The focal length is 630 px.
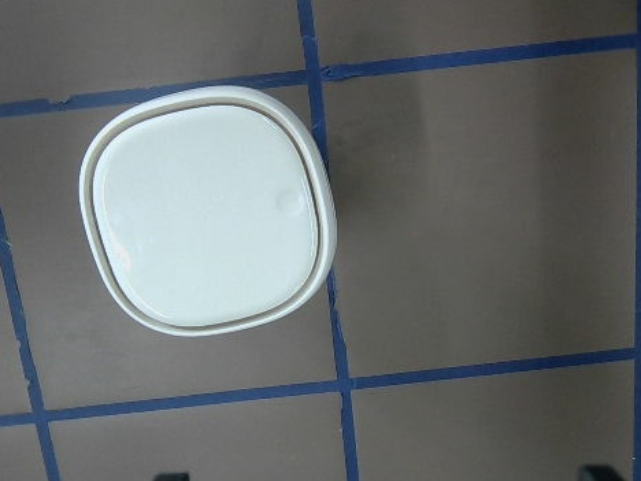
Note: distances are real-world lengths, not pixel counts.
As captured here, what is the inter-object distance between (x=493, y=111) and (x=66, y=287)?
13.62 inches

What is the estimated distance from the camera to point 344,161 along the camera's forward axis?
0.466 metres

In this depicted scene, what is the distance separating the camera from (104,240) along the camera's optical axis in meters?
0.339

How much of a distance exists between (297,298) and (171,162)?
3.86 inches

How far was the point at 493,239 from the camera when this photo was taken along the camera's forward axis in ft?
1.571

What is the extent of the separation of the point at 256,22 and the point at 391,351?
0.266m

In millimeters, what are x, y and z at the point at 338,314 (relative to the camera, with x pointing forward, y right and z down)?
(492, 14, 58)

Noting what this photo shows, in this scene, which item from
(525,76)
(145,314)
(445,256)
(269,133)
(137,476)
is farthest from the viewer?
(137,476)

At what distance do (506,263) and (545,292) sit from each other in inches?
1.58

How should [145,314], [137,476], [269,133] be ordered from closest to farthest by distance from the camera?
[269,133], [145,314], [137,476]

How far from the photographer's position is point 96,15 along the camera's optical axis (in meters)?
0.445

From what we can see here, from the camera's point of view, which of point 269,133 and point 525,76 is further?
point 525,76

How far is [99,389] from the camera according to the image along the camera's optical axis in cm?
50.6

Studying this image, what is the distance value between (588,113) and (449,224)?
5.04 inches

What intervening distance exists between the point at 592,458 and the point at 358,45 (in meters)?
0.384

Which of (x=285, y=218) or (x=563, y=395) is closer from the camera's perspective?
(x=285, y=218)

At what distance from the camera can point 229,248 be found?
1.113 feet

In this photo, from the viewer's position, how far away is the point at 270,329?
495 mm

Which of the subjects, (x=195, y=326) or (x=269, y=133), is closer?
(x=269, y=133)

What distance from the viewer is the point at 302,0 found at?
1.452 ft

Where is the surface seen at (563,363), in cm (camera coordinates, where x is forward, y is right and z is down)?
(50.1, 19.5, 9.9)

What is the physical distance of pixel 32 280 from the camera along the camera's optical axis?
19.14 inches

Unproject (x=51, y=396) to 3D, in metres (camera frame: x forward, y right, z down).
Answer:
(0.507, -0.214, 0.124)
